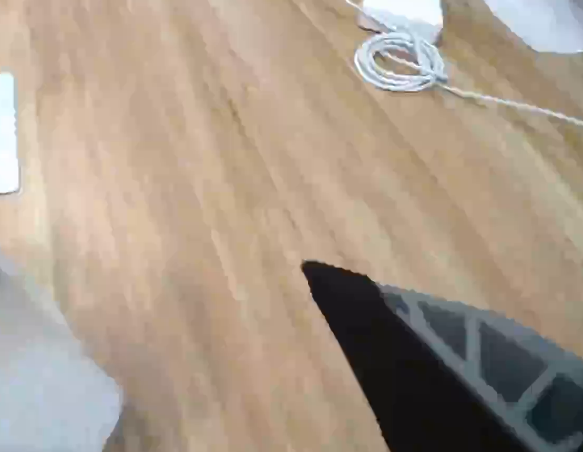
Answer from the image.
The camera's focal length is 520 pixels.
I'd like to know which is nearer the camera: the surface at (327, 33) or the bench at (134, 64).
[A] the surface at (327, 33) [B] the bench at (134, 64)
[B] the bench at (134, 64)
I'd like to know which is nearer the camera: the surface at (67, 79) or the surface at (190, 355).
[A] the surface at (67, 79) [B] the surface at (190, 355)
[B] the surface at (190, 355)
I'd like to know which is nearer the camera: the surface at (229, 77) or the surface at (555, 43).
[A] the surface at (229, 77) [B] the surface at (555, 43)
[A] the surface at (229, 77)
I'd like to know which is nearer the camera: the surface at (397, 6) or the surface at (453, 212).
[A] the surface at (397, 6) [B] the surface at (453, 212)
[B] the surface at (453, 212)
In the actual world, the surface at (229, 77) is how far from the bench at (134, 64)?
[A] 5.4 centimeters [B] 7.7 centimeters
[B] 7.7 centimeters
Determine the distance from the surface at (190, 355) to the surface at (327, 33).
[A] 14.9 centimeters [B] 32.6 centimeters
[B] 32.6 centimeters
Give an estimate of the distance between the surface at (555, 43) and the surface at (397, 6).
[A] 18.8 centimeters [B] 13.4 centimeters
[A] 18.8 centimeters
